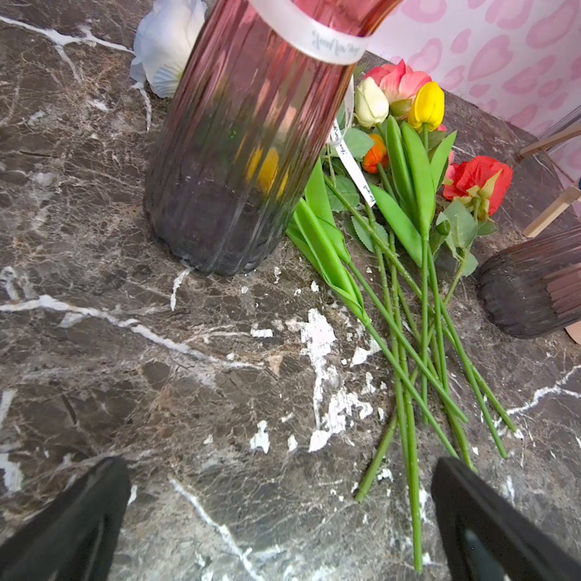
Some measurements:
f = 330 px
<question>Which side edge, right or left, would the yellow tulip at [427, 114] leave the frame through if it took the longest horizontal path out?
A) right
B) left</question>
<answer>B</answer>
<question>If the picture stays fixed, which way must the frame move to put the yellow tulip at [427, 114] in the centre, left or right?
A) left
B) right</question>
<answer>B</answer>
